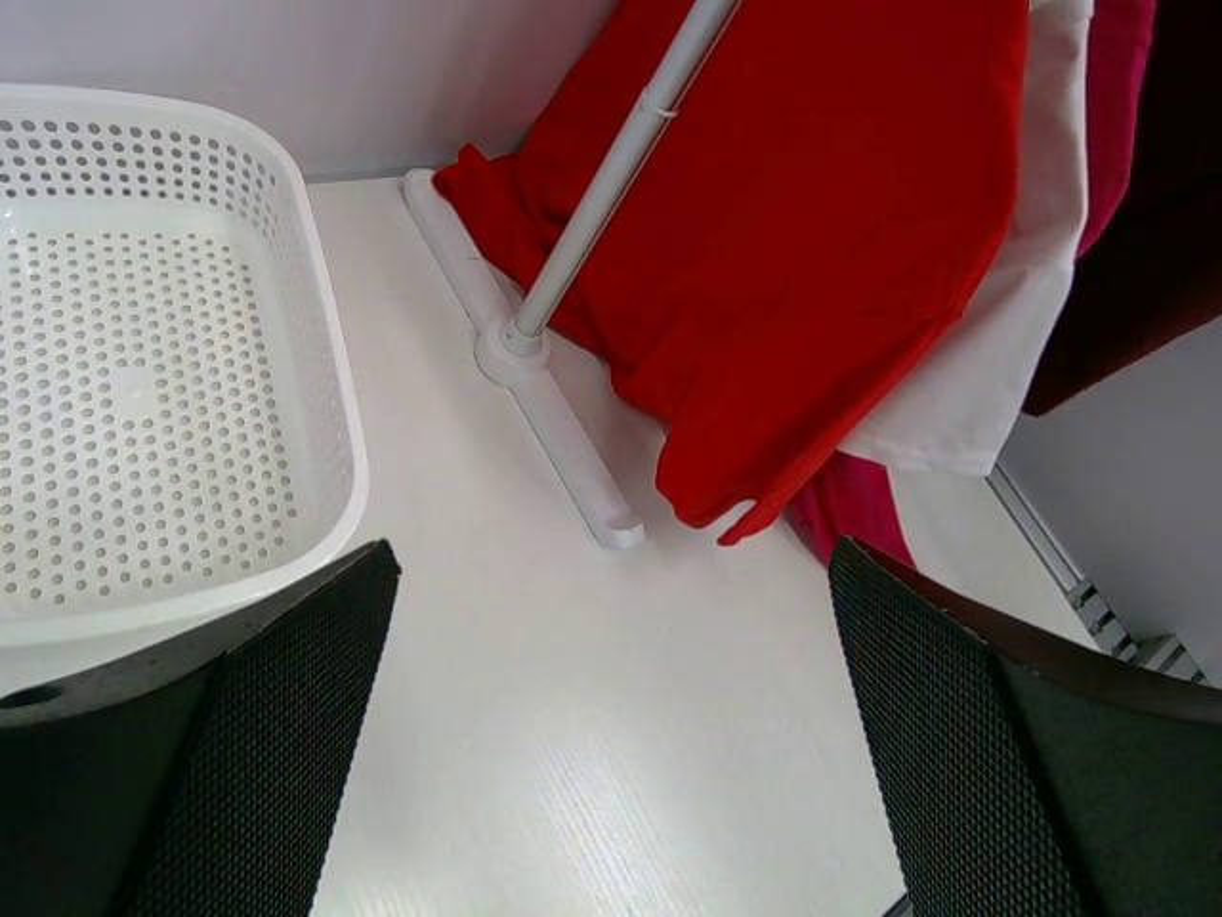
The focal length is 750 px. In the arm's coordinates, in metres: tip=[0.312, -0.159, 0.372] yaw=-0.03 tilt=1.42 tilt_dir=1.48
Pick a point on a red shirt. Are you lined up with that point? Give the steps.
Red shirt: pixel (804, 249)
Where the gripper would land if it went straight down: (394, 779)
Gap right in the picture ≈ 0.159 m
Gap up in the picture ≈ 0.256 m
Picture right, in the arm's axes = (cos(yaw), sin(yaw)) = (cos(-0.03), sin(-0.03)) = (1.000, -0.030)
Picture up, in the arm's axes = (-sin(yaw), cos(yaw)) = (0.030, 1.000)
Move = gap right × picture right + gap up × picture up = 0.159 × (1.000, -0.030) + 0.256 × (0.030, 1.000) = (0.167, 0.251) m
New position = tip + move = (0.312, -0.159) + (0.167, 0.251) = (0.479, 0.092) m
Distance to move = √(0.167² + 0.251²) = 0.301 m
Lined up (within 0.02 m)? 0.301 ≥ 0.02, so no
